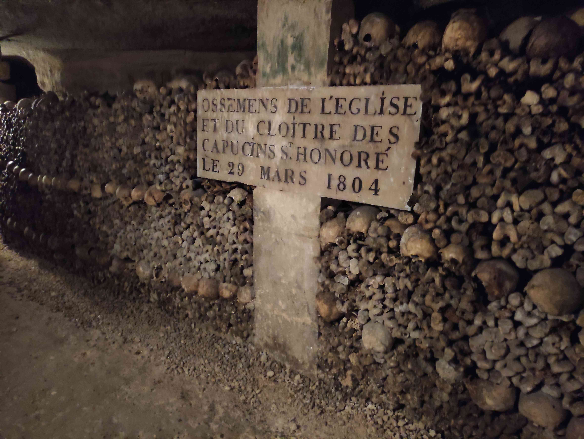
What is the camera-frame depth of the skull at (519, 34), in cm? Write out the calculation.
Edges: (539, 16), (515, 52)
Physical size across the line of sight ≈ 13.7 cm
Size in the image = sqrt((539 - 515)^2 + (52 - 16)^2) = 43 px
Focal length ≈ 420 px
Distance from the camera = focal length * physical size / size in the image = 420 * 13.7 / 43 = 133.8 cm
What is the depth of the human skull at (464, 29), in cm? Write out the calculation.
Edges: (470, 8), (470, 54)
Physical size across the line of sight ≈ 15.6 cm
Size in the image = 54 - 8 = 46 px
Distance from the camera = focal length * physical size / size in the image = 420 * 15.6 / 46 = 142.4 cm
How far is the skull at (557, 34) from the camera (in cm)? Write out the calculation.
Edges: (529, 37), (580, 37)
Physical size across the line of sight ≈ 15.0 cm
Size in the image = 580 - 529 = 51 px
Distance from the camera = focal length * physical size / size in the image = 420 * 15.0 / 51 = 123.5 cm
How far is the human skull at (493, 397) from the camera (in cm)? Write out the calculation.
Edges: (466, 386), (515, 400)
Physical size across the line of sight ≈ 17.6 cm
Size in the image = sqrt((515 - 466)^2 + (400 - 386)^2) = 51 px
Distance from the camera = focal length * physical size / size in the image = 420 * 17.6 / 51 = 144.9 cm
